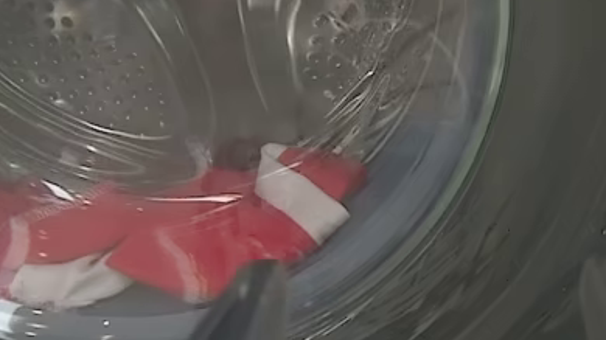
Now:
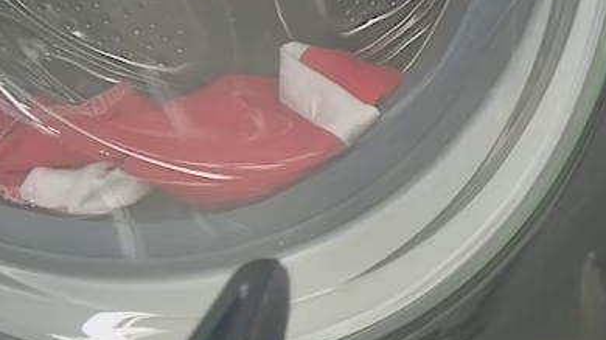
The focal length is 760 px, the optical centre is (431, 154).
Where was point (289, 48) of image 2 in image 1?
[268, 149]
